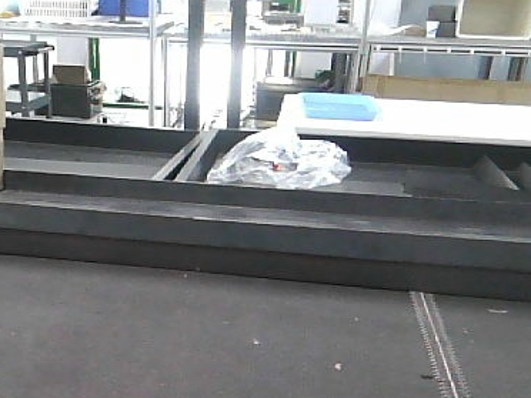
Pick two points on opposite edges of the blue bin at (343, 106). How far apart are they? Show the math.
True size: about 22.0 cm
Edge pixels: (304, 105), (378, 108)
Apparent size = sqrt((378 - 304)^2 + (108 - 105)^2) = 74 px
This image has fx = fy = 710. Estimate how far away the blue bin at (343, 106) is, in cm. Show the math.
Distance = focal length * true size / apparent size = 710 * 22.0 / 74 = 211.1 cm
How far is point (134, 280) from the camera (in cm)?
92.2
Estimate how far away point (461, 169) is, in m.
1.798
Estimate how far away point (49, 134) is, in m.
1.897
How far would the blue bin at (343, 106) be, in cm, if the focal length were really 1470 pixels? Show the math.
Distance = focal length * true size / apparent size = 1470 * 22.0 / 74 = 437.0 cm
